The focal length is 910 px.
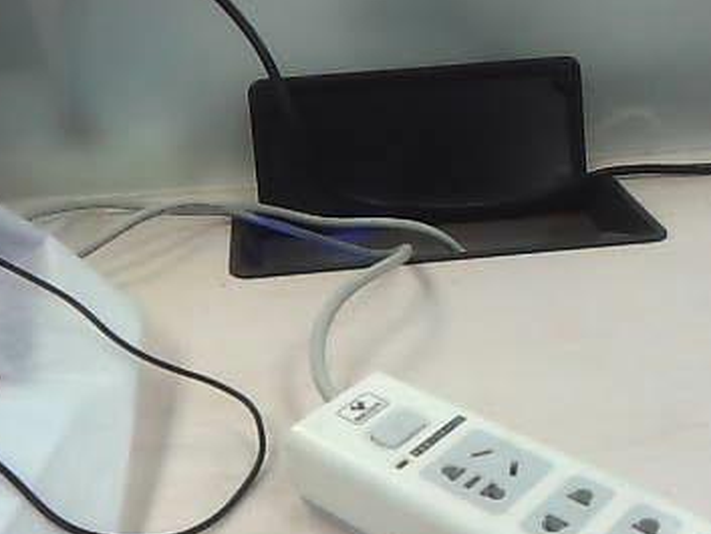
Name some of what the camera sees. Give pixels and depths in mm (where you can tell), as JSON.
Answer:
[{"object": "small grey button", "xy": [401, 428], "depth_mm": 330}, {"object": "thin black wire", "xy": [186, 373]}]

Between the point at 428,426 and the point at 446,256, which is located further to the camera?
the point at 446,256

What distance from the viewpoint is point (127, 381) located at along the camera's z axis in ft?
1.267

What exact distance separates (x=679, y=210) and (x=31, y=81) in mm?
432

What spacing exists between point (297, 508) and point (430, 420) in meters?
0.063

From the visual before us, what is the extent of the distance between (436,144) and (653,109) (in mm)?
174

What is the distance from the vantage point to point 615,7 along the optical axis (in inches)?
25.09

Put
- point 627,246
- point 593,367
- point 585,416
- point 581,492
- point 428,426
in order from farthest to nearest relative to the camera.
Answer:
point 627,246 → point 593,367 → point 585,416 → point 428,426 → point 581,492

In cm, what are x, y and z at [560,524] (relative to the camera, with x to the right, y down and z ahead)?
(6.4, 8.0, 27.9)

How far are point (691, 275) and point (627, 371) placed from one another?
111mm

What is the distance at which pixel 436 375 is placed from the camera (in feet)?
1.400

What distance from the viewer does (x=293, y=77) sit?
0.621 meters

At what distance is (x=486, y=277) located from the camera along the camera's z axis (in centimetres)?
51.7

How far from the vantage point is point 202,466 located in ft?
1.226

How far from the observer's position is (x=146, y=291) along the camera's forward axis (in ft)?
1.725

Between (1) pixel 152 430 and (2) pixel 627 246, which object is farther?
(2) pixel 627 246

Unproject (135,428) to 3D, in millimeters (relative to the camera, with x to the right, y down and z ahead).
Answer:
(-97, 71, 401)

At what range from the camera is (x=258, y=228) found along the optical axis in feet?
1.955
